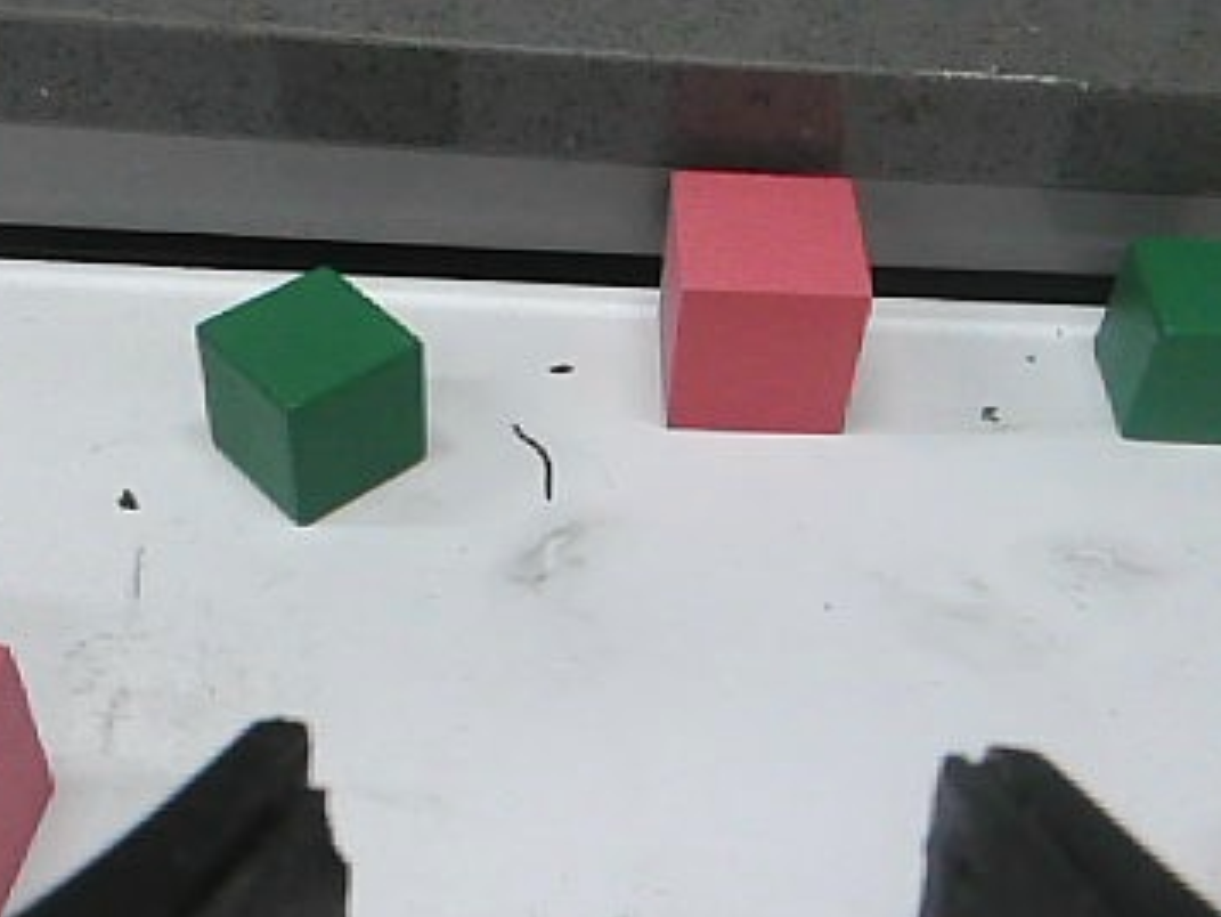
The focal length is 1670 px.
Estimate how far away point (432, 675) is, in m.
0.468
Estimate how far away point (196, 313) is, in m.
0.564
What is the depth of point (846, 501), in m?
0.530
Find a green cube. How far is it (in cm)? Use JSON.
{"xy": [312, 374], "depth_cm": 47.9}
